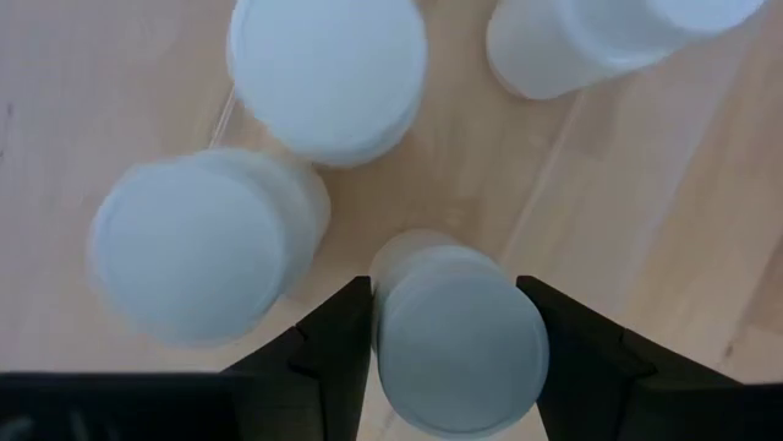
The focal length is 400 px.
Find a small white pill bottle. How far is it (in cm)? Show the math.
Location: (455, 331)
Edge pixels: (373, 337), (544, 327)
Span in the image = √((544 - 373)² + (337 - 327)²) = 171 px
Real span ≈ 3.5 cm
Depth = focal length × real span / span in the image = 400 × 3.5 / 171 = 8.2 cm
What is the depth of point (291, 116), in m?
0.080
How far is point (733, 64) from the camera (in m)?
0.167
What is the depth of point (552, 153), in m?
0.163
